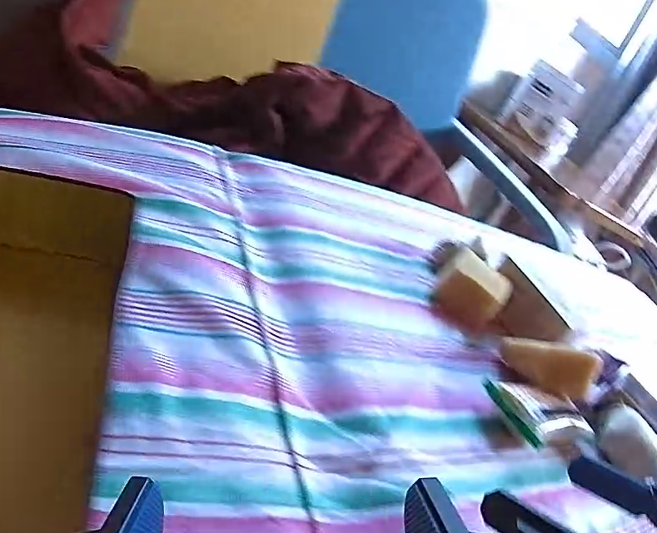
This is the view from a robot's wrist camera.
Q1. the depth at the point at (116, 455)? A rough figure will do. Answer in a sentence.
A1. From the look of it, the point at (116, 455) is 0.20 m from the camera.

Q2. Compute the depth of the point at (505, 500) in camera coordinates. A rough figure will do. Answer in a sentence.
A2. In camera coordinates, the point at (505, 500) has a depth of 0.20 m.

Q3. How far are the point at (116, 455) and the point at (505, 500) from each other? A rough figure will do. Answer in a sentence.
A3. The real-world distance between the point at (116, 455) and the point at (505, 500) is approximately 0.17 m.

Q4. Can you tell how far the point at (540, 105) is from the camera? A rough figure will do. Answer in a sentence.
A4. Relative to the camera, the point at (540, 105) sits at a depth of 1.32 m.

Q5. distance from camera to the point at (49, 382)? A rough figure will do. Answer in a sentence.
A5. In camera coordinates, the point at (49, 382) has a depth of 0.21 m.

